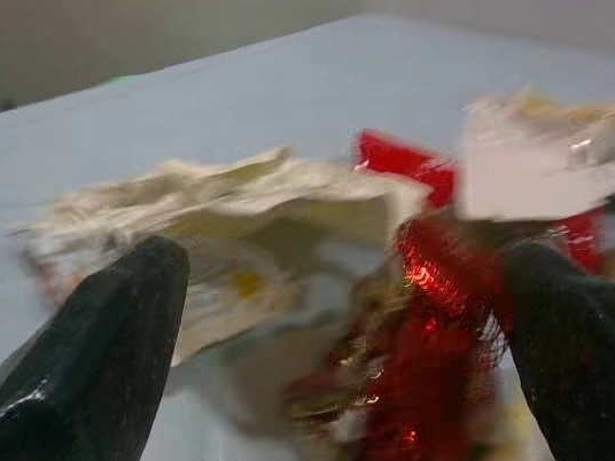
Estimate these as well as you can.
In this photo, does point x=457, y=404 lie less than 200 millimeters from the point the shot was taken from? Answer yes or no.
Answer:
Yes
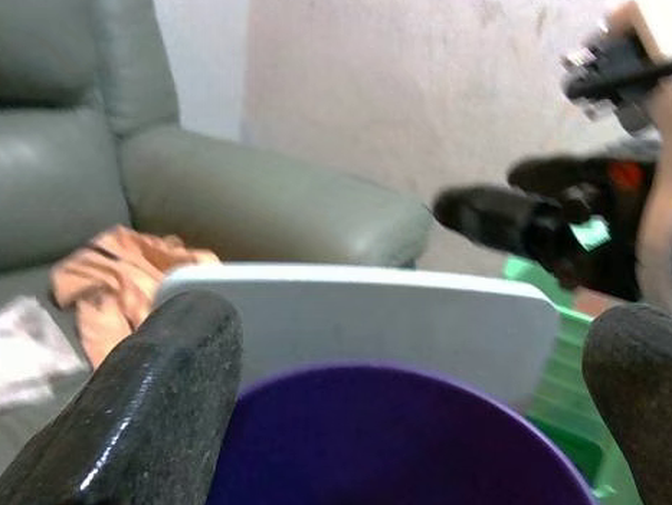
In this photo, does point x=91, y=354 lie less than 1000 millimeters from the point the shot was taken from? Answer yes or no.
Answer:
Yes
